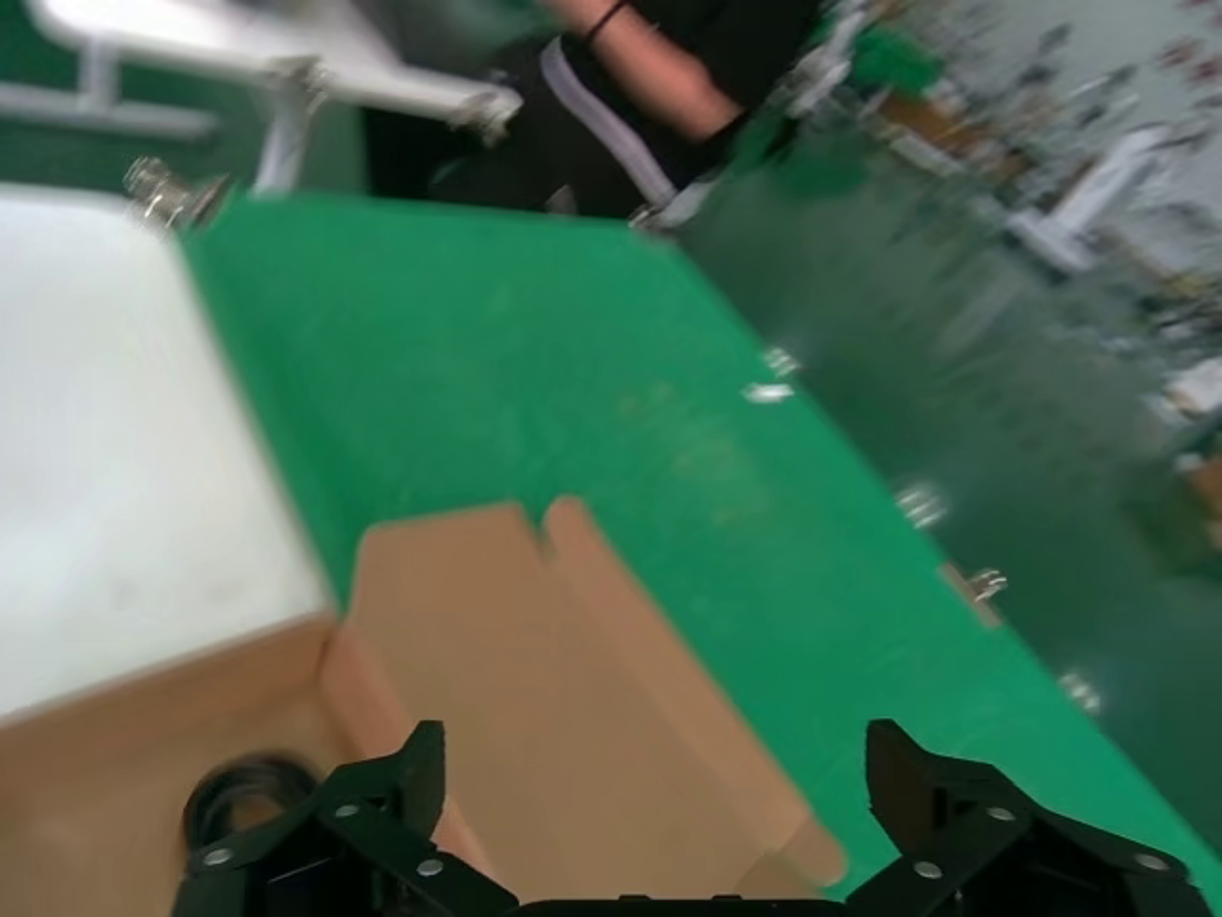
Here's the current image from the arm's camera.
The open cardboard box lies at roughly 42.9 centimeters from the camera.
